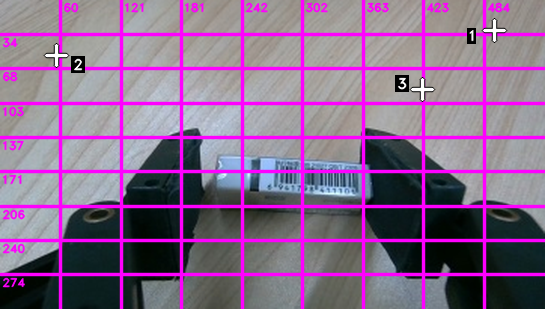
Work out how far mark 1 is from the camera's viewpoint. ~149 millimeters
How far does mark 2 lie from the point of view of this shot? ~131 millimeters
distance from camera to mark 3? ~131 millimeters
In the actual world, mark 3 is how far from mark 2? ~149 millimeters
